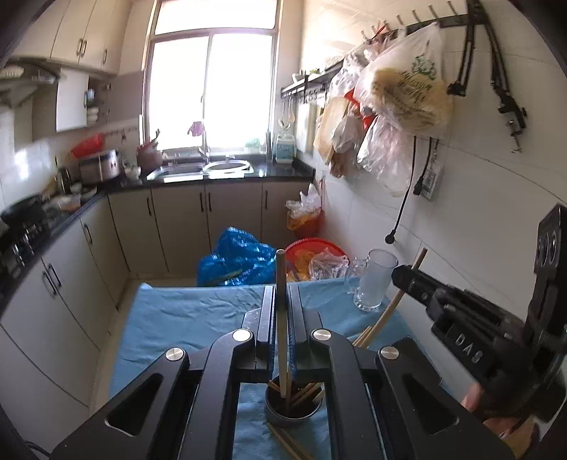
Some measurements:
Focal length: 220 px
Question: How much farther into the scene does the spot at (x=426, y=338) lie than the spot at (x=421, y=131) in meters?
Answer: Looks like 0.098 metres.

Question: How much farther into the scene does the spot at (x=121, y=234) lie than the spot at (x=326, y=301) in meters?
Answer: Looks like 0.723 metres.

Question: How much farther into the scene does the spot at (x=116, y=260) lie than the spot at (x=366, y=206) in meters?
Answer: Looks like 0.383 metres.

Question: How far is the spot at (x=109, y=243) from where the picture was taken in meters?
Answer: Its depth is about 1.158 metres.

